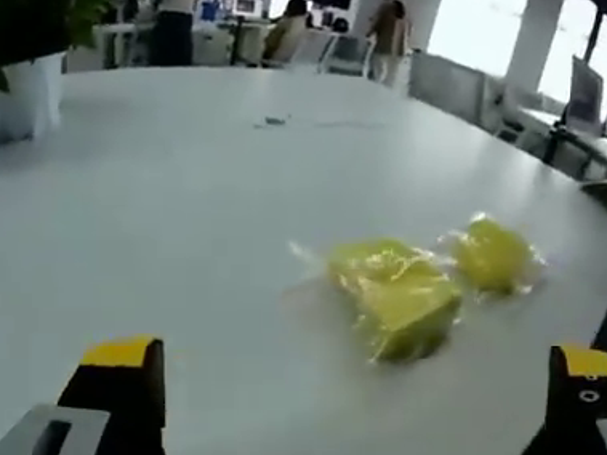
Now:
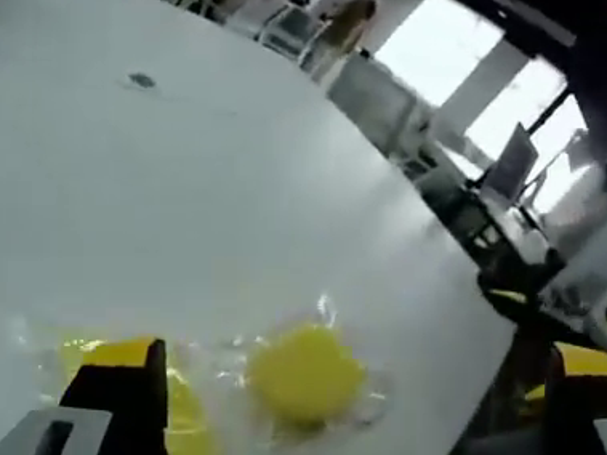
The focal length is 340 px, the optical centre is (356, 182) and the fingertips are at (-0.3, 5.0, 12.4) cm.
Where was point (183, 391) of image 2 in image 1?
[422, 262]
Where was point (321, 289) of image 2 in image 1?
[474, 212]
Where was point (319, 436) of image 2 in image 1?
[512, 292]
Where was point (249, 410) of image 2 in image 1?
[460, 279]
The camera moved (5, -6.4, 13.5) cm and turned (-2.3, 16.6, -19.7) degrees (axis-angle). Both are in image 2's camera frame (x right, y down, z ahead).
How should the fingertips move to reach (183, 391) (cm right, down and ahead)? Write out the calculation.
Match in image 1: (422, 262)
Lens distortion: too large to triangulate
Depth ≈ 17.1 cm
Right of the camera ≈ -11.4 cm
Down from the camera ≈ 13.8 cm
From the fingertips = (right, down, depth) - fingertips = (-11.4, 13.8, 17.1) - (-0.3, 5.0, 12.4) = (-11.1, 8.8, 4.7) cm
Would the fingertips close on that exact spot? no
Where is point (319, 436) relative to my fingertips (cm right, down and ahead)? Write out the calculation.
Match in image 1: (512, 292)
Lens distortion: too large to triangulate
Depth ≈ 20.8 cm
Right of the camera ≈ -2.9 cm
Down from the camera ≈ 19.7 cm
From the fingertips = (right, down, depth) - fingertips = (-2.9, 19.7, 20.8) - (-0.3, 5.0, 12.4) = (-2.6, 14.7, 8.4) cm
Would the fingertips close on that exact spot? no
